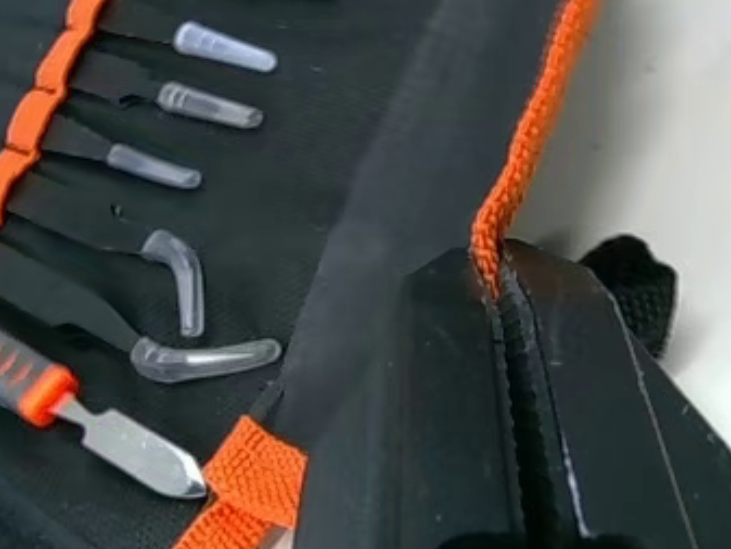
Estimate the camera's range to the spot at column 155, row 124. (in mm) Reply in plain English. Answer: The camera sees the spot at column 155, row 124 at a depth of 168 mm.
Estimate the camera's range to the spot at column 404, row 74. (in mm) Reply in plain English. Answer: The camera sees the spot at column 404, row 74 at a depth of 142 mm.
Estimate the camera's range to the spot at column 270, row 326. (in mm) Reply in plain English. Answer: The camera sees the spot at column 270, row 326 at a depth of 139 mm.
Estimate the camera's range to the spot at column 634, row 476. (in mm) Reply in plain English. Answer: The camera sees the spot at column 634, row 476 at a depth of 61 mm.
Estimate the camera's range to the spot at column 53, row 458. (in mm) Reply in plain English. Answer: The camera sees the spot at column 53, row 458 at a depth of 145 mm.
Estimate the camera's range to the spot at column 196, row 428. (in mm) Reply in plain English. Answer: The camera sees the spot at column 196, row 428 at a depth of 139 mm.
